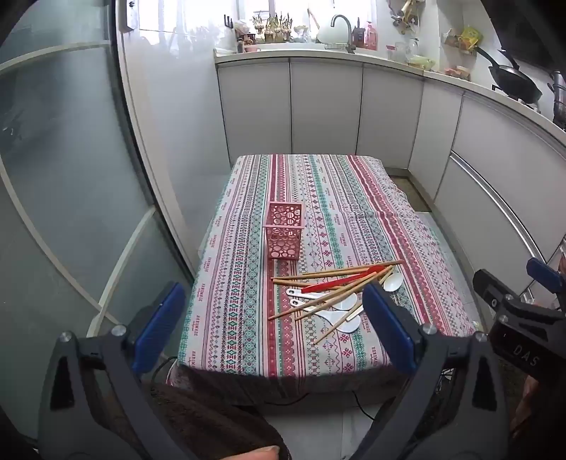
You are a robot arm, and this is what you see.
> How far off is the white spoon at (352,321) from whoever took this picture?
324 mm
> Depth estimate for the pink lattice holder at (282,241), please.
399 mm
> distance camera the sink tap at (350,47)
1017 mm
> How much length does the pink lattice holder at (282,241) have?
109 mm
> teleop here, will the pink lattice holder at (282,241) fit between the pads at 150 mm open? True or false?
true
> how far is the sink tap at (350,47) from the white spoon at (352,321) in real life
1559 mm
